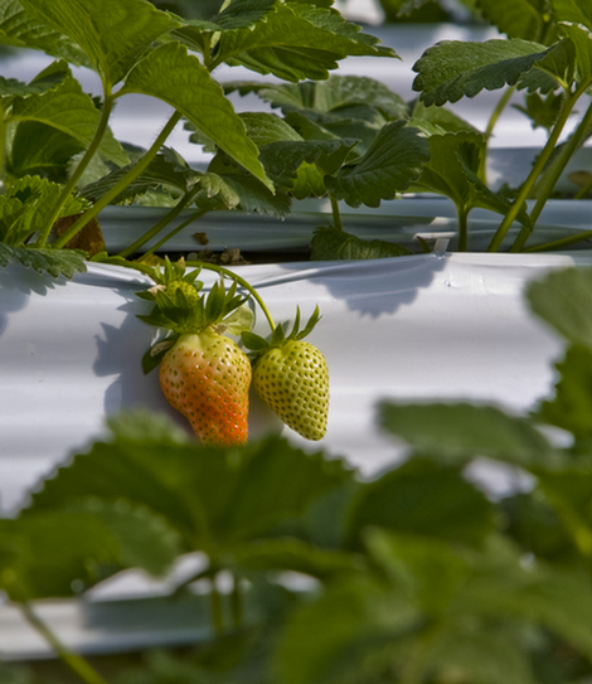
What is the distance between the camera and the strawberry located at (202, 357)? No need to be exact. Don't use digits.
Answer:
fifteen inches
Could you tell me whether the strawberry located at (202, 357) would fit into a gap 2 inches wide? Yes or no?
Answer:
yes
Which is at less depth: the strawberry stem located at (239, 282) or the plant stem located at (534, 173)?
Answer:
the strawberry stem
